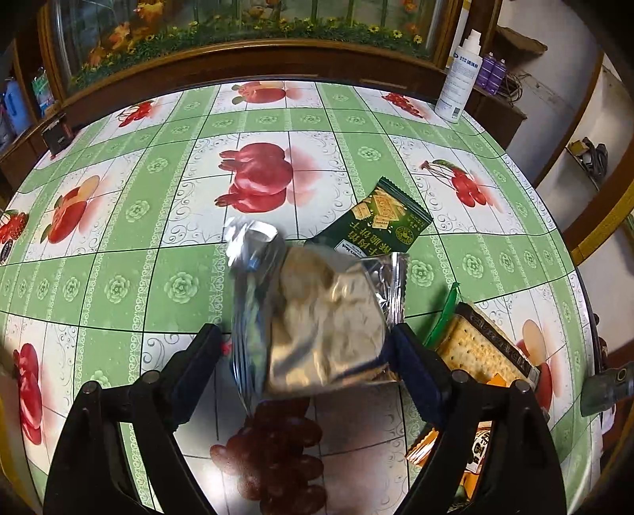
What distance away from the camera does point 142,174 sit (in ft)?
0.595

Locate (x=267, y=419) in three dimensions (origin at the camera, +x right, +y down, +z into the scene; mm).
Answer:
(-18, 76, 98)

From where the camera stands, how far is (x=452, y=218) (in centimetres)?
17.6

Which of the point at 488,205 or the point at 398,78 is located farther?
the point at 398,78

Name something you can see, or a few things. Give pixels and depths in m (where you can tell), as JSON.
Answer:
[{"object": "dark wrapper", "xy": [483, 349], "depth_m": 0.103}, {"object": "crumpled silver foil snack packet", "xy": [317, 317], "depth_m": 0.095}, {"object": "dark green cracker packet", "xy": [377, 221], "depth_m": 0.155}, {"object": "green fruit-print cloth", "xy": [158, 221], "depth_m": 0.154}, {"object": "white spray bottle", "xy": [459, 75]}]

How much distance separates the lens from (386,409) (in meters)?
0.104

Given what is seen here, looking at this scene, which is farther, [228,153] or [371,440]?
[228,153]

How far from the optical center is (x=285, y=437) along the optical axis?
9.4cm

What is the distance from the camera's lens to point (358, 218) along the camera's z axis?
0.154 meters

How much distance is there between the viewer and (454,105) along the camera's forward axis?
0.879 feet

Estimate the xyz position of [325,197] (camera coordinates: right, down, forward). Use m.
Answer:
(0.015, -0.046, 0.175)

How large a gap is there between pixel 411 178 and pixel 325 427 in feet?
0.663

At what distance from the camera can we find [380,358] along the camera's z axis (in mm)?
94

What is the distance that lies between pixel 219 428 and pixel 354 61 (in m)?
1.125

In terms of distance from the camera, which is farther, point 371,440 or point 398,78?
point 398,78

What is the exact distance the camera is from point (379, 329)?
0.323 feet

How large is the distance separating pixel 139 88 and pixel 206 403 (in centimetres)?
115.0

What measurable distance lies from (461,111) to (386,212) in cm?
30.5
